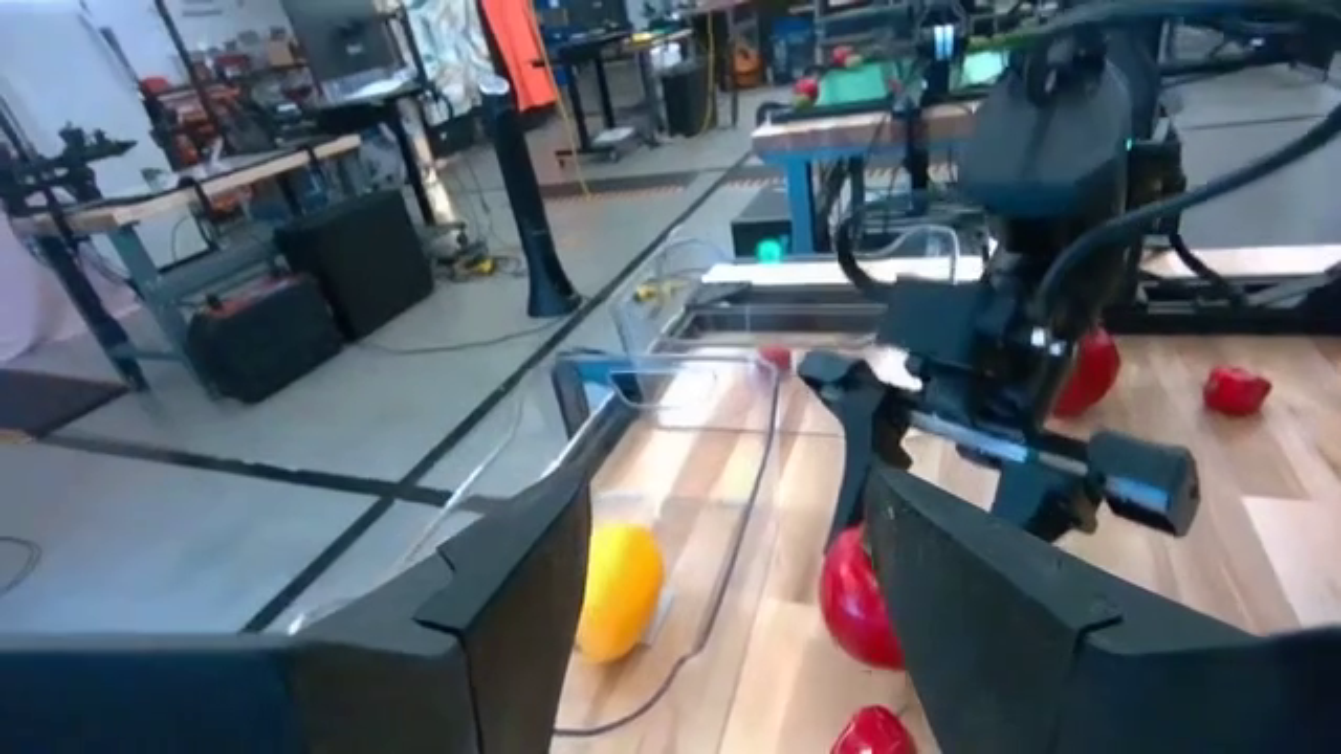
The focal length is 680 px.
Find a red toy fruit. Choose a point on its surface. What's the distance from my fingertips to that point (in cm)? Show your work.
Where the fingertips would meet: pixel (738, 501), depth ≈ 11.0 cm
Red toy fruit: pixel (853, 610), depth ≈ 29.7 cm
Forward = object depth - fingertip depth = 29.7 - 11.0 = 18.7 cm
Right of the fingertips ≈ 6.8 cm
Down from the fingertips ≈ 8.1 cm
Straight-line distance = sqrt(forward^2 + right^2 + down^2) = sqrt(18.7^2 + 6.8^2 + 8.1^2) = 21.5 cm
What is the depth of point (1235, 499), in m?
0.380
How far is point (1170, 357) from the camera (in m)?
0.508
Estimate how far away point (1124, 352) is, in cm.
52.5
